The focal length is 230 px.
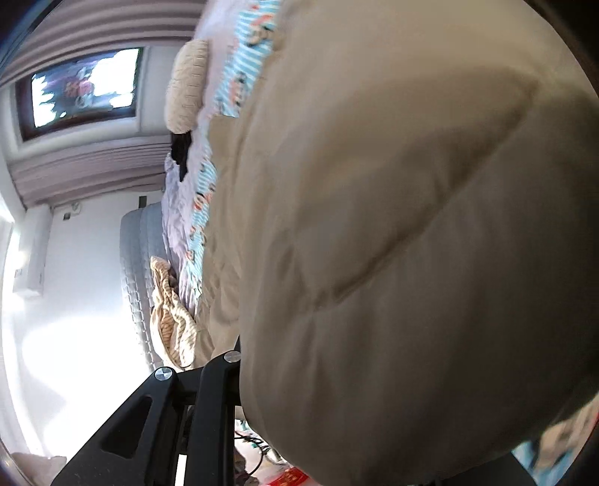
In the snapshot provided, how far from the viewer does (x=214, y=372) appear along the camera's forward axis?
7.4 centimetres

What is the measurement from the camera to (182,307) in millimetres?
1044

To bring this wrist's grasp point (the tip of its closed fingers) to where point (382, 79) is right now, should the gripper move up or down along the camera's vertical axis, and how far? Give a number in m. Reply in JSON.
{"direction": "up", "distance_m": 0.100}

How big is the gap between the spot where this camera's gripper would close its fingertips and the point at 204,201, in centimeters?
53.3

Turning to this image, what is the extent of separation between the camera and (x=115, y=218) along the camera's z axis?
67.67 inches

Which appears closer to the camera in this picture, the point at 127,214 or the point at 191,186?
the point at 191,186

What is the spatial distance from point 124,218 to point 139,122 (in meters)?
0.86

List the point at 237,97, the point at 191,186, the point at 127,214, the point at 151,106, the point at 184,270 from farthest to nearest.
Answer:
the point at 127,214
the point at 151,106
the point at 184,270
the point at 191,186
the point at 237,97

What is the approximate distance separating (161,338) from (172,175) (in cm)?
101.6

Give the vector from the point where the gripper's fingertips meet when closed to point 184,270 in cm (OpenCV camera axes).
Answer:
(-58.0, 4.4, 100.2)

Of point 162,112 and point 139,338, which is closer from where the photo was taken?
point 139,338

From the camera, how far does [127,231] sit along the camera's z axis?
60.08 inches

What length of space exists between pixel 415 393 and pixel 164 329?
4.150ft

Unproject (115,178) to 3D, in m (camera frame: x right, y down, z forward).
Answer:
(-1.779, -0.769, 1.699)

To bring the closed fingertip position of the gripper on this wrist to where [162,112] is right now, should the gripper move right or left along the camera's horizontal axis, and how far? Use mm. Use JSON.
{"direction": "left", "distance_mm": 1113}

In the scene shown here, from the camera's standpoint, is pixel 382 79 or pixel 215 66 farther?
pixel 215 66

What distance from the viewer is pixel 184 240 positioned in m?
1.19

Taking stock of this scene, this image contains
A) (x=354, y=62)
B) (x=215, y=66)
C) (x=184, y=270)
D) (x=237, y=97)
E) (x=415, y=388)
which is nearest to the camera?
(x=415, y=388)

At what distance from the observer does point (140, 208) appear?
169.5 centimetres

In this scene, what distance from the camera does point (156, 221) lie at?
1.57 metres

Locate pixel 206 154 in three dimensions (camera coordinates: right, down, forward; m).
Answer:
(-0.209, -0.243, 0.488)

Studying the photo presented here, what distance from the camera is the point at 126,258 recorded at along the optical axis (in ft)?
4.65

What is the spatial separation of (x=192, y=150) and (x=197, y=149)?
3.93 inches

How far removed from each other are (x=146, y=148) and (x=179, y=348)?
1.70 m

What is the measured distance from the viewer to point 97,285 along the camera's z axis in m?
1.37

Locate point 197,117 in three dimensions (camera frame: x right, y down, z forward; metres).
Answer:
(-0.316, -0.454, 0.611)

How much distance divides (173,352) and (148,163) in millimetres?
1691
